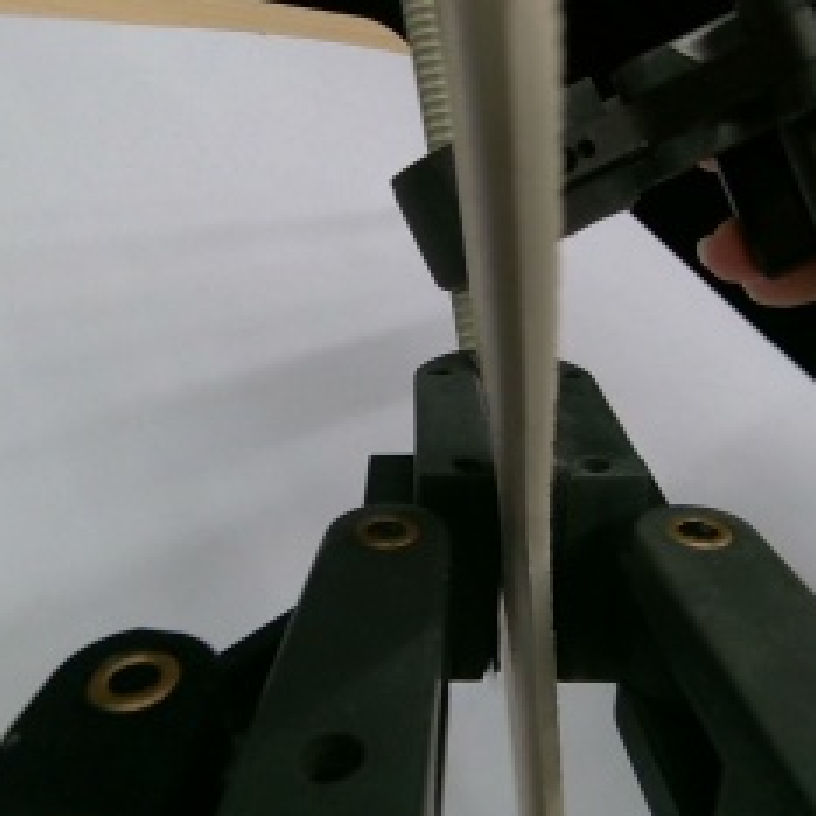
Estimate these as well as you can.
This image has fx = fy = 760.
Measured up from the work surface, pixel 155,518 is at 0.00 metres.
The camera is 0.19 metres above the work surface.
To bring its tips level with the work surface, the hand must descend 0.12 metres.
